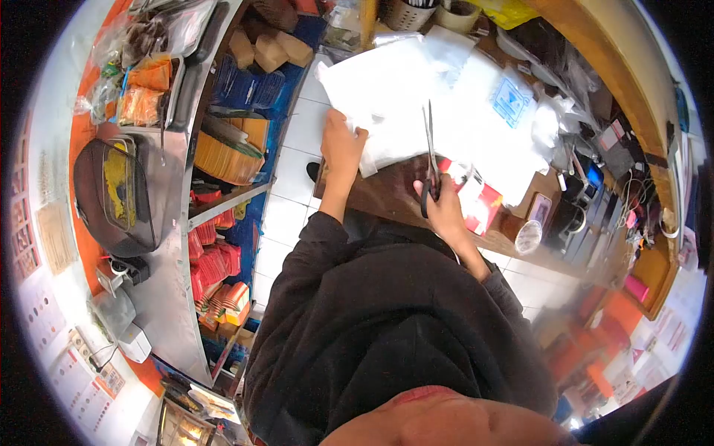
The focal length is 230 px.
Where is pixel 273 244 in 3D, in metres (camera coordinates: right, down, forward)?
(-0.585, 0.180, 1.411)

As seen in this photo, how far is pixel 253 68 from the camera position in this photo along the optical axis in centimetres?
83.8

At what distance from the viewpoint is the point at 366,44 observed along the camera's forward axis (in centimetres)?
39.4

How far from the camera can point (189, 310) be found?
59.4cm

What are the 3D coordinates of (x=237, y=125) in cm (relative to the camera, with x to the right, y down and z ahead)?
(-64.4, -46.8, 97.7)

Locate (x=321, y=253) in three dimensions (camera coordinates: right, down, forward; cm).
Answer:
(-6.7, 5.8, 36.3)

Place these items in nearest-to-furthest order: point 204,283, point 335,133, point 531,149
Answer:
point 335,133 < point 531,149 < point 204,283

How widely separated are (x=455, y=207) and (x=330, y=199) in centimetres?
21.9

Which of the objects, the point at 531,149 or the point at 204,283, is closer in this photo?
the point at 531,149

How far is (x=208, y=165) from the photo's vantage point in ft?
3.075

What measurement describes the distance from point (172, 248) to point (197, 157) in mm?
616

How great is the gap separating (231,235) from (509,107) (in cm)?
148.0

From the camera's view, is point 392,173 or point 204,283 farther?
point 204,283

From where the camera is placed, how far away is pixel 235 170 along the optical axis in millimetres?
1008

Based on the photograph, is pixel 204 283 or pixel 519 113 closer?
pixel 519 113

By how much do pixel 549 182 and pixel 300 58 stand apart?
3.752ft

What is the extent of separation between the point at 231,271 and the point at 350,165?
1242mm

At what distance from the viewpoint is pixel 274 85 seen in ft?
3.130

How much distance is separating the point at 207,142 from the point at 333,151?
86.9cm

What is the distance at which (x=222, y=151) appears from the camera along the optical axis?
0.920 m

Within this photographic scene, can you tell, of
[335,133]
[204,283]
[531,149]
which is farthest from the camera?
[204,283]

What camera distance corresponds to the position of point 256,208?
48.42 inches

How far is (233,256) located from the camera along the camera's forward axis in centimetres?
124.5
